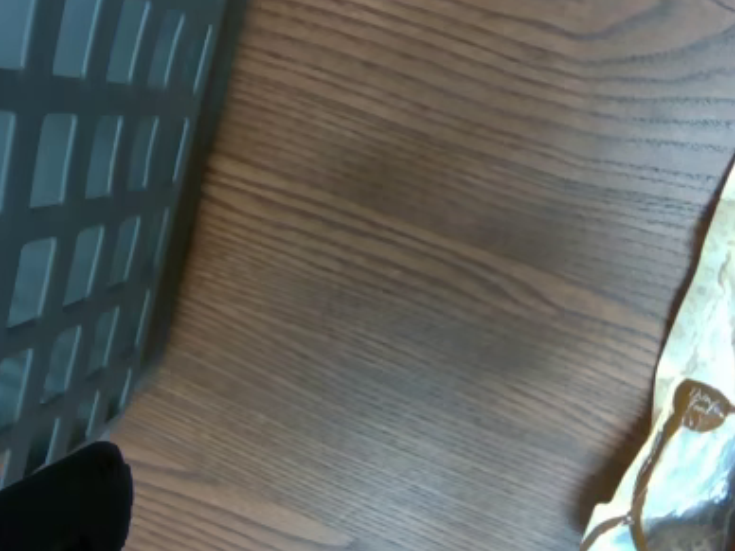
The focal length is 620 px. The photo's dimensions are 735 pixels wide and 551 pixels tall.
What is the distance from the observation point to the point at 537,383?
10.74 inches

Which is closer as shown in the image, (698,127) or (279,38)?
(698,127)

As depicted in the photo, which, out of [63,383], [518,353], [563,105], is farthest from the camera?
[518,353]

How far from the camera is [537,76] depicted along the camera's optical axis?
9.75 inches

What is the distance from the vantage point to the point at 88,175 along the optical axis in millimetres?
192

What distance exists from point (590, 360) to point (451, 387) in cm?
6.4

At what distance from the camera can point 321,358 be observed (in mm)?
301

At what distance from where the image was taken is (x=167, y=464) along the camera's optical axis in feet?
1.11

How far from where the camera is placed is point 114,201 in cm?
21.2

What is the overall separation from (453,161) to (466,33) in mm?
54

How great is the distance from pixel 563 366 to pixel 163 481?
21.9 centimetres

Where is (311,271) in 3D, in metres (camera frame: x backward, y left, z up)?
(-0.294, 0.025, 0.002)

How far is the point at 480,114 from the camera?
0.26m

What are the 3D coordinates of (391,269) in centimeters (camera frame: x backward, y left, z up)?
(-28.3, -1.1, 0.3)

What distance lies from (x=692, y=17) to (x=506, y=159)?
92mm

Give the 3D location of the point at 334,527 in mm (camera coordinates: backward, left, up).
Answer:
(-318, 16, -127)

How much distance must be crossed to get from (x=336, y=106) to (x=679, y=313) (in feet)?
0.57

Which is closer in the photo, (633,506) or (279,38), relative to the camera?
(633,506)

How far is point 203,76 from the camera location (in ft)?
0.80

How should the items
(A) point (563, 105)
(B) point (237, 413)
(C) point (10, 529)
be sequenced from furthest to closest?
1. (B) point (237, 413)
2. (A) point (563, 105)
3. (C) point (10, 529)

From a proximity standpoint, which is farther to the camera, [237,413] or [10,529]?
[237,413]

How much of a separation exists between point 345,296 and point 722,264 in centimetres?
16.4

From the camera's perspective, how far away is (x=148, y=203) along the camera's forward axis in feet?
0.78
